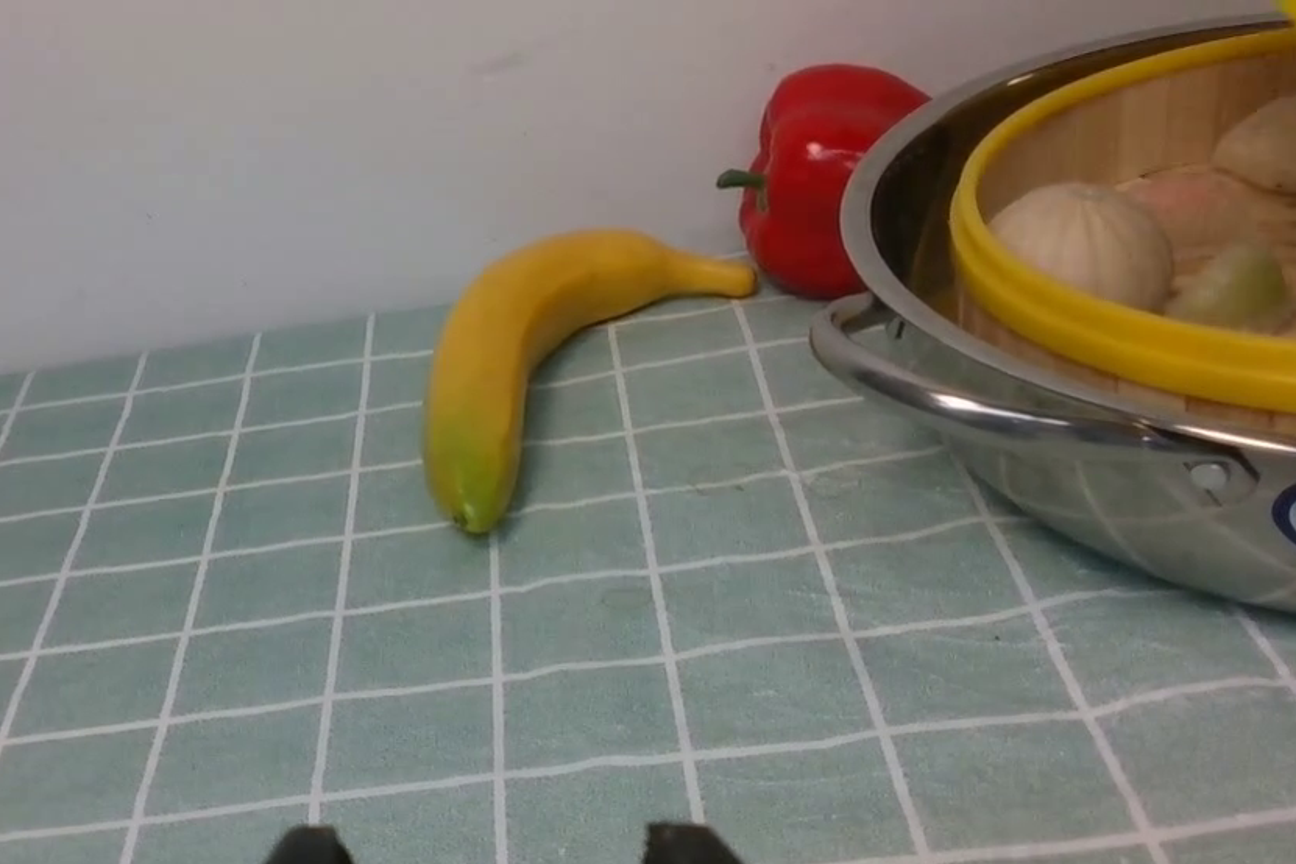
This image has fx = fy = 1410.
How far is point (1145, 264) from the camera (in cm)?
37.9
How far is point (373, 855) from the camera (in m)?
0.330
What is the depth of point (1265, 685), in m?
0.331
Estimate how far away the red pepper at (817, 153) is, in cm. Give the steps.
Physical size ≈ 7.7 cm
Edges: (773, 281), (848, 65)
Size in pixels = √((848 - 773)² + (281 - 65)²) = 229 px
Depth = focal length × physical size / size in pixels = 1410 × 7.7 / 229 = 47.4 cm
